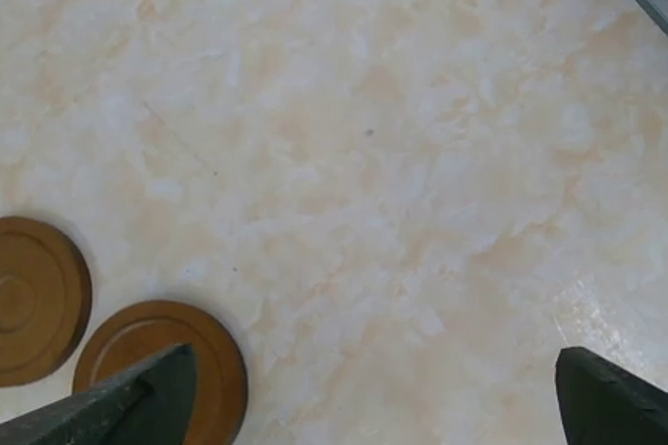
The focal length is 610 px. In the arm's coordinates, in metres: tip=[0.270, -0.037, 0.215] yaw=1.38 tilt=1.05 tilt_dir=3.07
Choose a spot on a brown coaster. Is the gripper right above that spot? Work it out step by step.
Brown coaster: pixel (11, 297)
Spot straight below the gripper: (449, 367)
Gap right in the picture ≈ -0.277 m
Gap up in the picture ≈ 0.042 m
Picture right, in the arm's axes = (cos(yaw), sin(yaw)) = (cos(1.38), sin(1.38)) = (0.190, 0.982)
Picture up, in the arm's axes = (-sin(yaw), cos(yaw)) = (-0.982, 0.190)
Move = gap right × picture right + gap up × picture up = -0.277 × (0.190, 0.982) + 0.042 × (-0.982, 0.190) = (-0.094, -0.264) m
Goal = tip + move = (0.270, -0.037) + (-0.094, -0.264) = (0.176, -0.301) m
Length of the move = √((-0.094)² + (-0.264)²) = 0.280 m
Lined up (within 0.02 m)? 0.280 ≥ 0.02, so no
